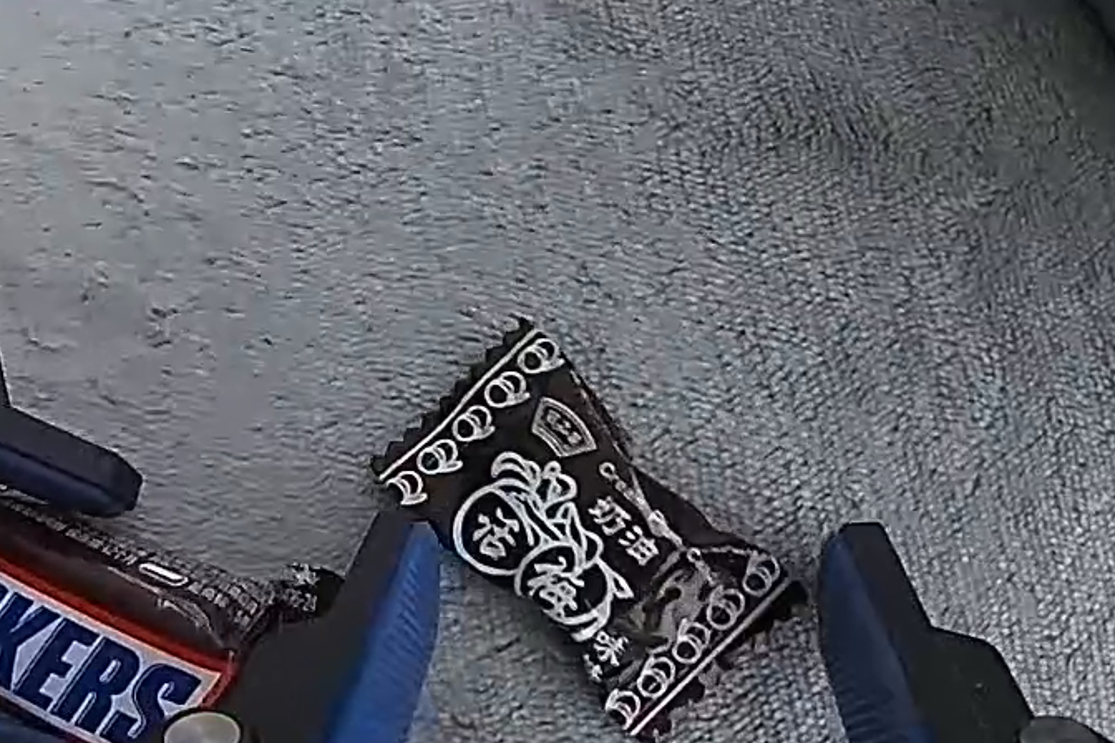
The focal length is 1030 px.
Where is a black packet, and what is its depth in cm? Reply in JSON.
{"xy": [525, 476], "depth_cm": 12.6}
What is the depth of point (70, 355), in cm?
13.3
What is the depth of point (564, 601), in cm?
12.1
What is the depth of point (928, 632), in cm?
9.6
